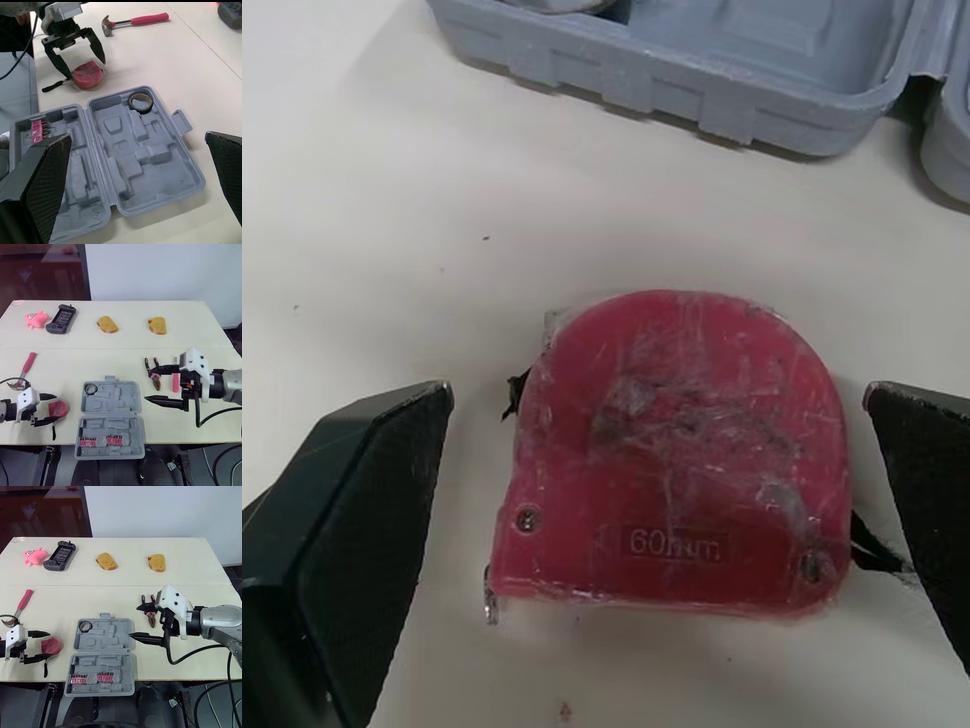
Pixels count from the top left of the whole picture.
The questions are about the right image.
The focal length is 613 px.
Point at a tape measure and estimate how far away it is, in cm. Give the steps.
Pixel: (673, 467)
Endpoints: (691, 292), (697, 609)
Size in pixels = √((697 - 691)² + (609 - 292)²) = 317 px
Actual size ≈ 5.2 cm
Distance = focal length × actual size / size in pixels = 613 × 5.2 / 317 = 10.1 cm
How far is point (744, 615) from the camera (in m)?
0.09
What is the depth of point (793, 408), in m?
0.10
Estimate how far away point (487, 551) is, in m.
0.10
